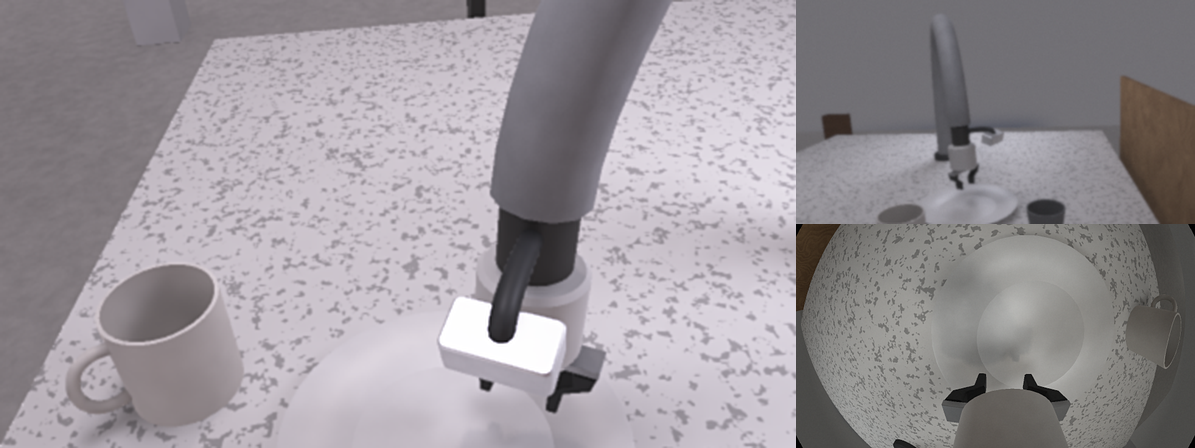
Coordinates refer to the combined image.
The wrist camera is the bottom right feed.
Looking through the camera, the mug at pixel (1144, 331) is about 4.9 inches away.
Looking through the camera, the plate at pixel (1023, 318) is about 6.1 inches away.
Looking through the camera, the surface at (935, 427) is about 8.3 inches away.
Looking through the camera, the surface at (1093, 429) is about 9.2 inches away.
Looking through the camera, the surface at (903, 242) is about 5.1 inches away.
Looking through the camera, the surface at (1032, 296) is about 5.9 inches away.
